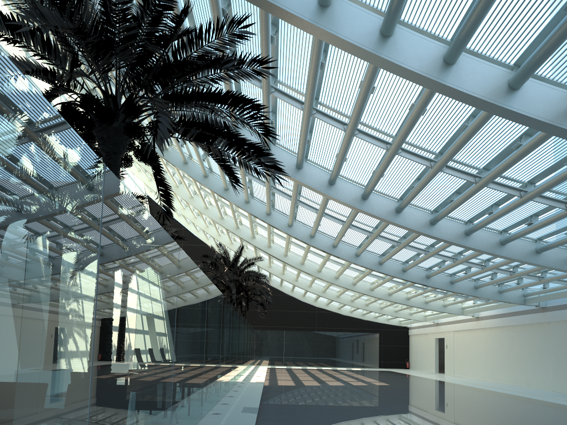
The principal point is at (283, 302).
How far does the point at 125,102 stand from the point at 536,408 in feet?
39.6

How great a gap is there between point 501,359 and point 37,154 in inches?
908

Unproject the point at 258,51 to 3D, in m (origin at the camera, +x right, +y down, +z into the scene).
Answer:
(-0.47, -4.82, 9.26)

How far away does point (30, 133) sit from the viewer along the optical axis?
244 cm

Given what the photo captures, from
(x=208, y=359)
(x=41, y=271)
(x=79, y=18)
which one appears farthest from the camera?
(x=208, y=359)

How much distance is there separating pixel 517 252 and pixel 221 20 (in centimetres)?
913

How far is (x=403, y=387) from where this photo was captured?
61.2 ft

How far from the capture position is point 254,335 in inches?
1396

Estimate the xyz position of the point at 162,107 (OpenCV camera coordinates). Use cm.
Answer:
(-148, -239, 592)

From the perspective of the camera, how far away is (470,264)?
15834mm

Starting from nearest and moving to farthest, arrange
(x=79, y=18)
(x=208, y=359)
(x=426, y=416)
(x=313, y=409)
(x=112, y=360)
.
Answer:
(x=112, y=360), (x=79, y=18), (x=208, y=359), (x=426, y=416), (x=313, y=409)

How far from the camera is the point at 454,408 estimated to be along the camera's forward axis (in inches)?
481

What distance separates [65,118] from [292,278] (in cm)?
2478

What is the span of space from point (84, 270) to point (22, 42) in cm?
460

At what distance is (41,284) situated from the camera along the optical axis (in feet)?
8.53

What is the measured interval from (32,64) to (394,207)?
906cm

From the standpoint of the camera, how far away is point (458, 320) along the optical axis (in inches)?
1086

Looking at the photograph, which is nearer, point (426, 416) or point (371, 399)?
point (426, 416)

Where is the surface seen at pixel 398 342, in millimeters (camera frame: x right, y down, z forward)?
(8878, 3091, 37303)

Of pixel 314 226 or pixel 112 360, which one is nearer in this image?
pixel 112 360

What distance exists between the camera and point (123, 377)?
409 centimetres

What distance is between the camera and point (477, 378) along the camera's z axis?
81.6 ft
